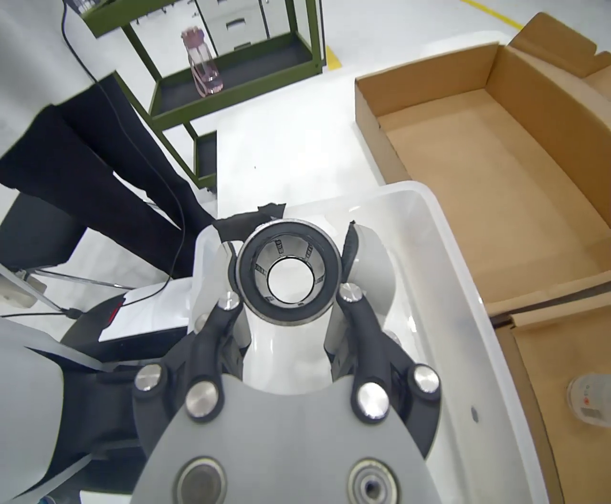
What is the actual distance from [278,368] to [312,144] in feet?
1.023

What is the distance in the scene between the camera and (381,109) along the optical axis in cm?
33.4

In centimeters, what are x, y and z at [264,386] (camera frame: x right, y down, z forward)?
(-3.3, 14.3, 22.0)

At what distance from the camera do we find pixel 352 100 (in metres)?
0.380

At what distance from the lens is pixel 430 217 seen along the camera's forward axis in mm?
158

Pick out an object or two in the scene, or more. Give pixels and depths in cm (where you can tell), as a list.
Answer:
- open cardboard box [477,156]: 27.1 cm
- ring-shaped bearing [257,267]
- clear bin [443,267]

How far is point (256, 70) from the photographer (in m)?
0.881

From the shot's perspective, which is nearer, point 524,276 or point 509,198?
point 524,276

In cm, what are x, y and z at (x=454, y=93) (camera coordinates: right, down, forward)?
(23.7, -22.2, 32.2)

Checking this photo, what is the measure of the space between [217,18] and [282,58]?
89.1 centimetres

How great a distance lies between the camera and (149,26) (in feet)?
10.080

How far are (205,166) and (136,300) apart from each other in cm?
75.5

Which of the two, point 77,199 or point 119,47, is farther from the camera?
point 119,47

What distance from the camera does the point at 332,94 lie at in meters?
0.403

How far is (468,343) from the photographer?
0.135 m

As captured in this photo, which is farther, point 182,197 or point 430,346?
point 182,197

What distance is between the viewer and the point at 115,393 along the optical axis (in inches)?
19.58

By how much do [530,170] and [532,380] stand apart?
0.228 meters
